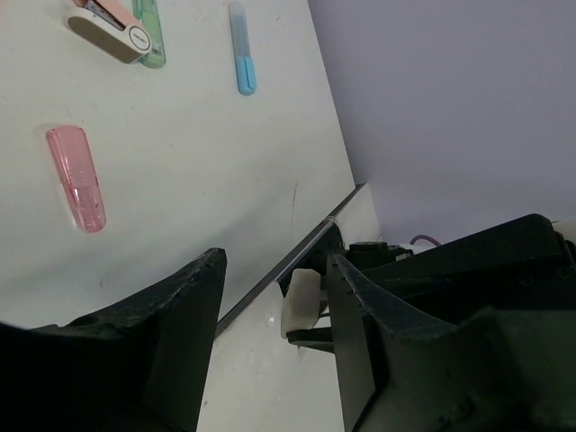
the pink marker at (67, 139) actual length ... 3.3 in
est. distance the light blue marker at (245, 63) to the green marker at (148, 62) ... 5.8 in
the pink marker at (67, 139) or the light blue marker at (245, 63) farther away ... the light blue marker
